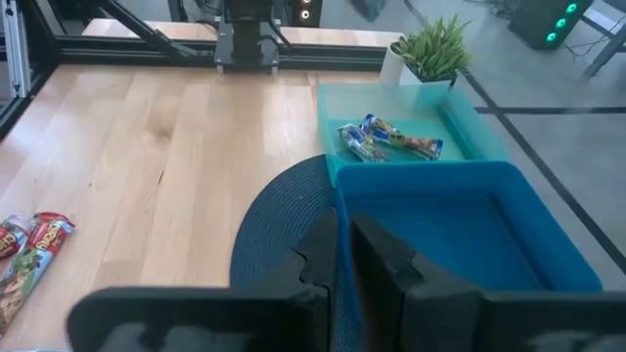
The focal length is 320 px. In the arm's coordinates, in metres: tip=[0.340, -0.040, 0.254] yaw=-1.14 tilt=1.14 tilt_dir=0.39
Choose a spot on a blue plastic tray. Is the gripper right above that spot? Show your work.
Blue plastic tray: at (464, 209)
Going straight down, the gripper lands: below the image
Gap right in the image ~ 0.239 m
Gap up in the image ~ 0.229 m
Image right, in the arm's axes = (cos(yaw), sin(yaw)) = (cos(-1.14), sin(-1.14)) = (0.418, -0.909)
Image up, in the arm's axes = (-sin(yaw), cos(yaw)) = (0.909, 0.418)
Move = gap right * image right + gap up * image up = 0.239 * (0.418, -0.909) + 0.229 * (0.909, 0.418) = (0.308, -0.122) m
Target = tip + move = (0.340, -0.040) + (0.308, -0.122) = (0.648, -0.162) m
Distance to move = sqrt(0.308**2 + (-0.122)**2) = 0.331 m
Lined up (within 0.02 m)? 0.331 >= 0.02, so no
